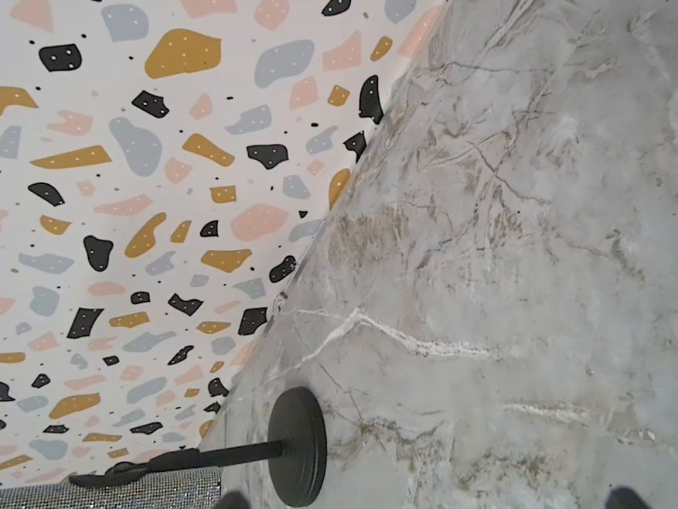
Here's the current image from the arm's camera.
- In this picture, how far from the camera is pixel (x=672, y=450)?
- Estimated at 0.256 m.
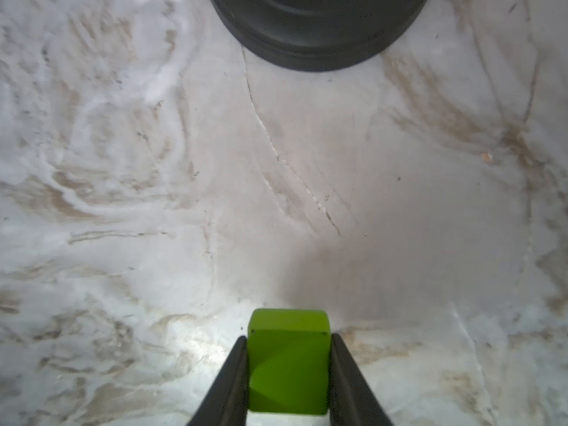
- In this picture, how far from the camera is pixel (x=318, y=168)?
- Estimated at 0.118 m.
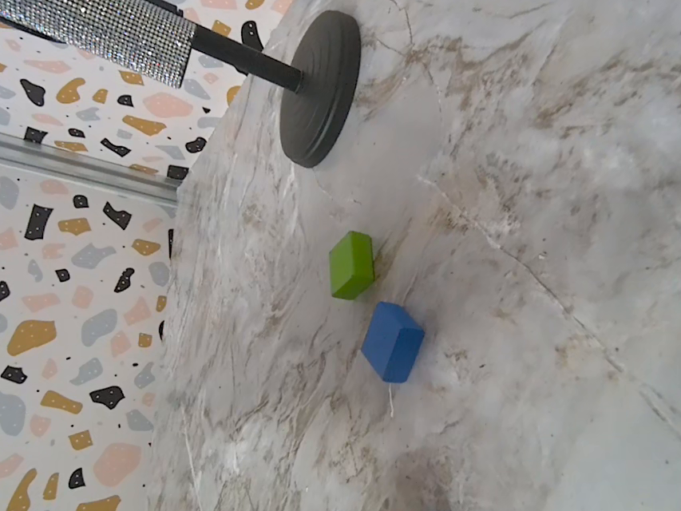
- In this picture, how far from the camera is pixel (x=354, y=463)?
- Estimated at 0.311 m.
